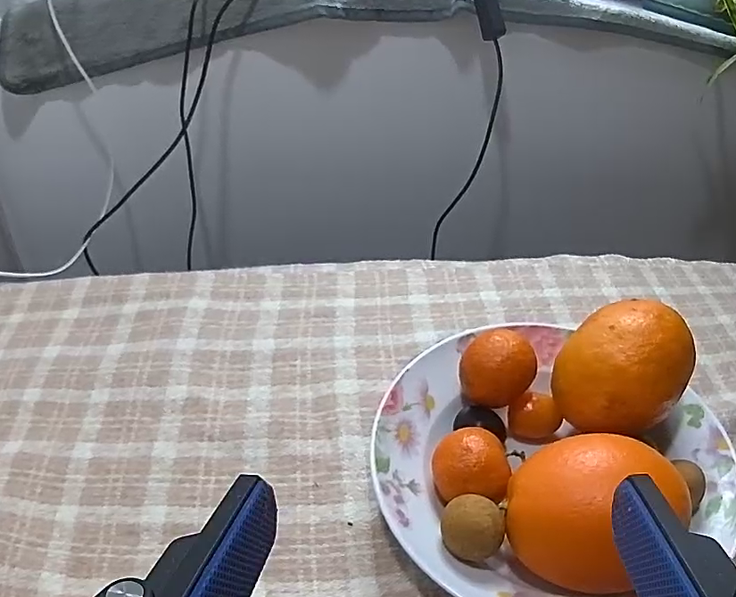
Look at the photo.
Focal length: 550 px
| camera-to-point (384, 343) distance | 33 cm |
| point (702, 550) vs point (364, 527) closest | point (702, 550) |
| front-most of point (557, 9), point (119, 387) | point (119, 387) |
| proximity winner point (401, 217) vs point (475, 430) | point (475, 430) |
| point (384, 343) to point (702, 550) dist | 26 cm |
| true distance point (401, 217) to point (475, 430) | 35 cm |
